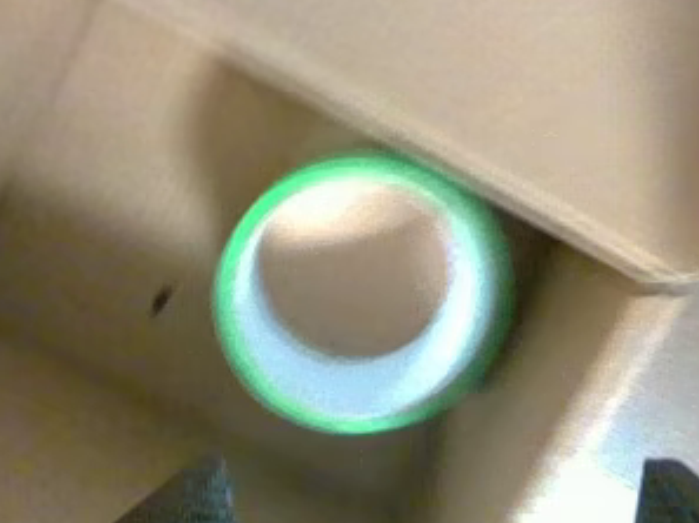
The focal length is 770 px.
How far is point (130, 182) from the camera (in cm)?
28.7
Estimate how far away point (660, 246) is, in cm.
22.4
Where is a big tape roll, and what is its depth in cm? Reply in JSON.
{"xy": [361, 295], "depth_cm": 30.5}
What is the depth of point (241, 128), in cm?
29.0
